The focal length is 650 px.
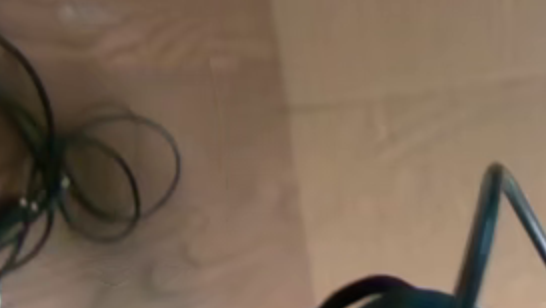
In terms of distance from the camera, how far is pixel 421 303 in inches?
6.73

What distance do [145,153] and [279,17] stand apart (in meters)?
0.476

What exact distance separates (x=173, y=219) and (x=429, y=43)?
500 mm

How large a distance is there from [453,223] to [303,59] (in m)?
0.347

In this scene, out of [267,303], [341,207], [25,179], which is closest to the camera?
[25,179]

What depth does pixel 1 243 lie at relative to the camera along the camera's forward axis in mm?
455

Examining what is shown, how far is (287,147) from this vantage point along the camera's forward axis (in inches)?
40.57

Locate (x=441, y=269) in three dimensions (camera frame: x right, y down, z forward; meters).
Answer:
(0.260, 0.176, 0.994)

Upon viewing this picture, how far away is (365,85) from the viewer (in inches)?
39.49

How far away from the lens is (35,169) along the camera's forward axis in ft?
1.618

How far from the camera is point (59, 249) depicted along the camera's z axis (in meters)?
0.507

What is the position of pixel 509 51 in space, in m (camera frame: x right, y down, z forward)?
(0.349, -0.152, 0.920)

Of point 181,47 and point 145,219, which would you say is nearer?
point 145,219

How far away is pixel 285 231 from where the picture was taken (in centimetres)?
97.4

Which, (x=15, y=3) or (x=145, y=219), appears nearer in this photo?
(x=15, y=3)

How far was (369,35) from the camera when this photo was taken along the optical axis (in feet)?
3.256

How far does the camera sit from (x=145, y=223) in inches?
24.53

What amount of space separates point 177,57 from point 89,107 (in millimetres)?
183

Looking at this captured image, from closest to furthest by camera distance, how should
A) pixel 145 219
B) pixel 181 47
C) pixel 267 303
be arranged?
pixel 145 219 → pixel 181 47 → pixel 267 303

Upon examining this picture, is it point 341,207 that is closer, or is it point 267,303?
point 267,303

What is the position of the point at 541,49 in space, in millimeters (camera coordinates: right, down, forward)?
(391, -153, 903)

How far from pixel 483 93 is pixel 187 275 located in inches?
20.50

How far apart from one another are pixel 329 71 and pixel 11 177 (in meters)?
0.631
